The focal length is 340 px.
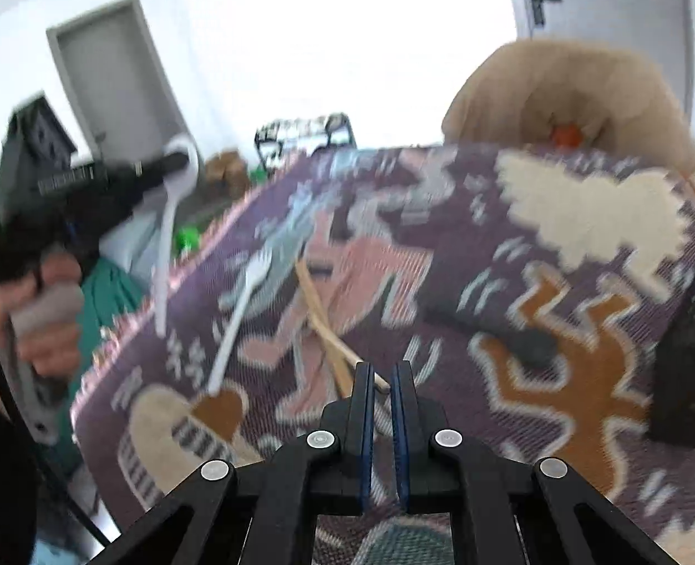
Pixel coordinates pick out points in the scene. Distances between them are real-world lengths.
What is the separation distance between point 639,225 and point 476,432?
0.266 metres

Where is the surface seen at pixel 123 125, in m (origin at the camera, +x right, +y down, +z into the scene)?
(-1.670, -1.132, 1.916)

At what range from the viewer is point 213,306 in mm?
344

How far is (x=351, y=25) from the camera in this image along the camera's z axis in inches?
54.56

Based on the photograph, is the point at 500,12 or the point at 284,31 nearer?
the point at 500,12

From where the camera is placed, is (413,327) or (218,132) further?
(218,132)

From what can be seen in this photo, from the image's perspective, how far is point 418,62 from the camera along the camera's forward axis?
139.0cm

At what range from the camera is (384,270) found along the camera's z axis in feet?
1.003

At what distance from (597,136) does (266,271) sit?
593mm

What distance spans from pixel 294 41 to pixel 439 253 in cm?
189.7

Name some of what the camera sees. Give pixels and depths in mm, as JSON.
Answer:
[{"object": "white fork", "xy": [241, 313], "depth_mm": 320}]

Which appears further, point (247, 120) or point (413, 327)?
point (247, 120)

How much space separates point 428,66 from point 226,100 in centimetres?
148.6

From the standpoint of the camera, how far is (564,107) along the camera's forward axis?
48.4 cm

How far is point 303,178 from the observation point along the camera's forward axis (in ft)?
1.747

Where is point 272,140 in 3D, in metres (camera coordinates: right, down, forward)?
(-0.460, -0.842, 1.892)

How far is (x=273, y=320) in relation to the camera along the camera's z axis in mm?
300

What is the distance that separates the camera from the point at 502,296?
242 mm
